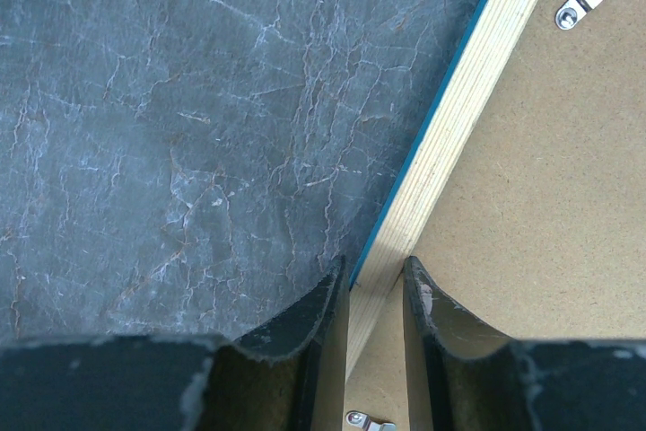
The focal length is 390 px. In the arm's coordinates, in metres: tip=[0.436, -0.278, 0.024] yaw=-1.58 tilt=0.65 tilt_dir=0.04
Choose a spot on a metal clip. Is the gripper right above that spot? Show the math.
Metal clip: pixel (571, 18)
Spot straight below the gripper: (376, 264)
Error right in the image ≈ 0.067 m
Error up in the image ≈ 0.087 m
Image right, in the arm's axes = (cos(yaw), sin(yaw)) = (cos(-1.58), sin(-1.58)) = (-0.009, -1.000)
Image up, in the arm's axes = (-sin(yaw), cos(yaw)) = (1.000, -0.009)
Move = error right * image right + error up * image up = 0.067 * (-0.009, -1.000) + 0.087 * (1.000, -0.009) = (0.086, -0.068) m
Target = tip + move = (0.436, -0.278) + (0.086, -0.068) = (0.522, -0.346) m
Distance to move = sqrt(0.086^2 + (-0.068)^2) = 0.110 m
Lined up (within 0.02 m)? 0.110 >= 0.02, so no
